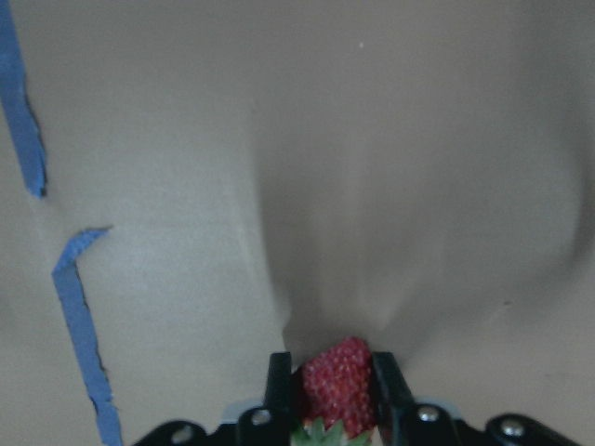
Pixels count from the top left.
Q1. Looking at this photo, what's the depth of the spot at pixel (348, 93) in centimetres?
A1. 12.3cm

Q2. Which has the lower depth value, the spot at pixel (7, 366) or the spot at pixel (29, 47)?
A2. the spot at pixel (29, 47)

Q3. what is distance between the spot at pixel (410, 181) and the spot at pixel (432, 25)
(in centimetres)
A3. 4.4cm

